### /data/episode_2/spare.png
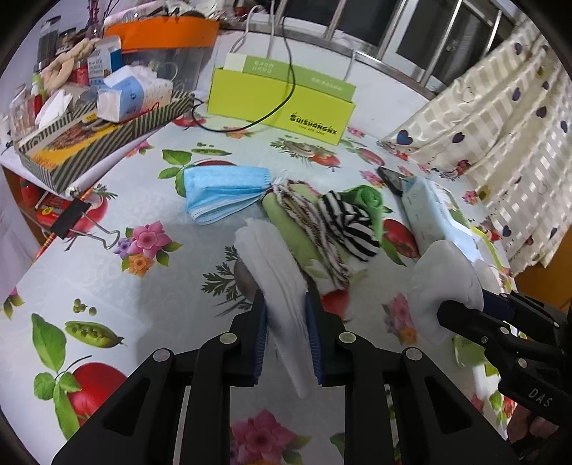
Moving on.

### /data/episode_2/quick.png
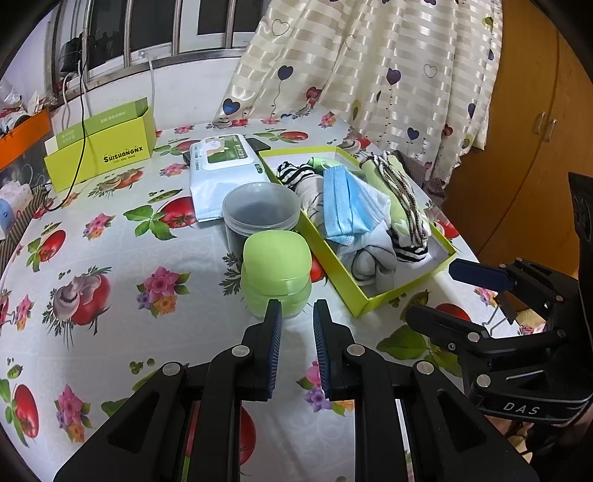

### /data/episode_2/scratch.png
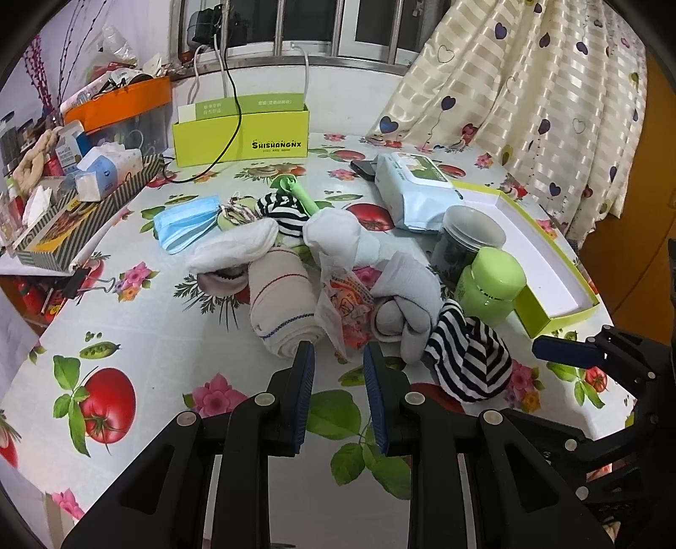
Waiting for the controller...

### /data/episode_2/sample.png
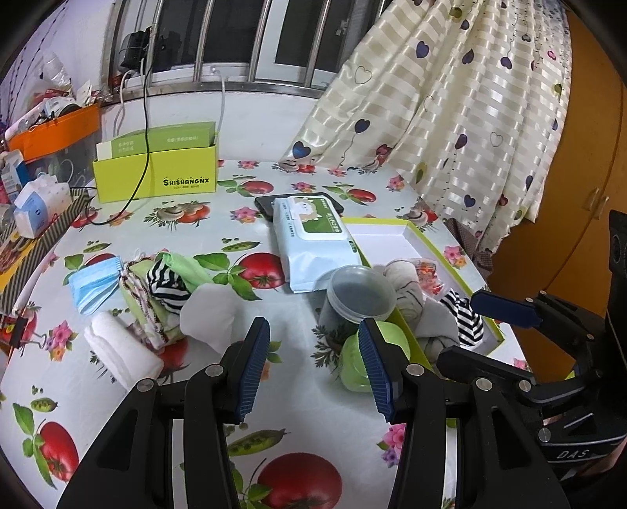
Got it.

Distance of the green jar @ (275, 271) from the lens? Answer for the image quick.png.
approximately 0.148 m
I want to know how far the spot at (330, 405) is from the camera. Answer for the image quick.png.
approximately 0.140 m
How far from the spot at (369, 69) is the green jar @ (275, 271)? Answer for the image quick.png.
approximately 0.672 m
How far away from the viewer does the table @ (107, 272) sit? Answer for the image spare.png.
approximately 0.132 m
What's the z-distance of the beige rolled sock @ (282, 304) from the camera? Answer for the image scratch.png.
approximately 0.160 m
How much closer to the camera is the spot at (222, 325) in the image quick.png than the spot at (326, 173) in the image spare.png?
0.134 m
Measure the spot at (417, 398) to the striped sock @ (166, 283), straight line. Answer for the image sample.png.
approximately 0.211 m
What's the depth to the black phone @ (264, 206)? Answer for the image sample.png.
approximately 0.405 m
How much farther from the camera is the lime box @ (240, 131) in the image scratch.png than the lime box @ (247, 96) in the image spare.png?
0.063 m
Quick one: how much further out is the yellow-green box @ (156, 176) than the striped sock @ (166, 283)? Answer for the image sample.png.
approximately 0.179 m
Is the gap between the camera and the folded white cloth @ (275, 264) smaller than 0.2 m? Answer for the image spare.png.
yes
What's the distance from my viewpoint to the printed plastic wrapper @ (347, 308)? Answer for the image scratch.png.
approximately 0.178 m
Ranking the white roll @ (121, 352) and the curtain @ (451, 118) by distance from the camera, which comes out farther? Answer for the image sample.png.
the curtain
